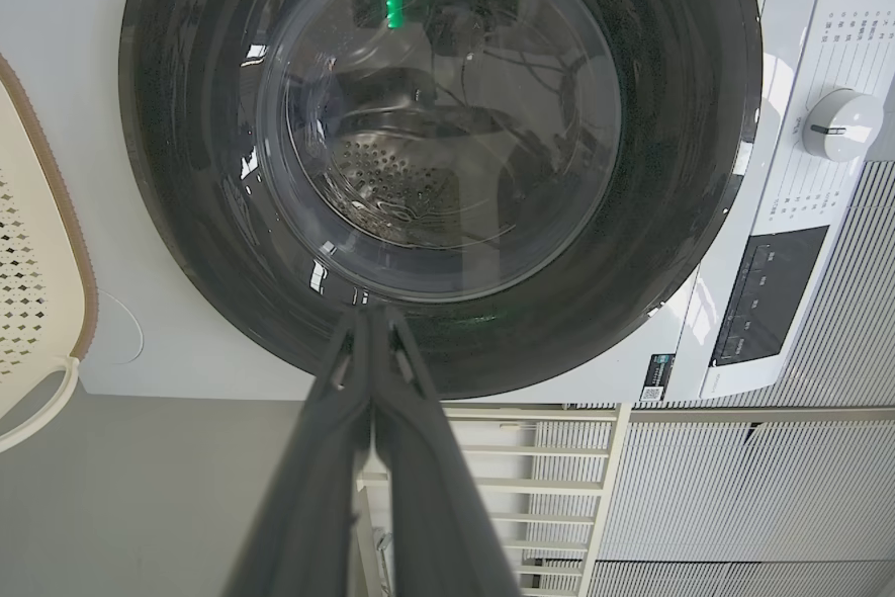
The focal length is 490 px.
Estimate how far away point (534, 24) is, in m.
0.349
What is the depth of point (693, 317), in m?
0.424
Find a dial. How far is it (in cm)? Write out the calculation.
Pixel: (842, 122)
Endpoints: (831, 160), (853, 90)
Apparent span = sqrt((853 - 831)^2 + (160 - 90)^2) = 73 px
Real span: about 4.9 cm
Distance from the camera = focal length * real span / apparent span = 490 * 4.9 / 73 = 32.9 cm
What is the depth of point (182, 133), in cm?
36.2
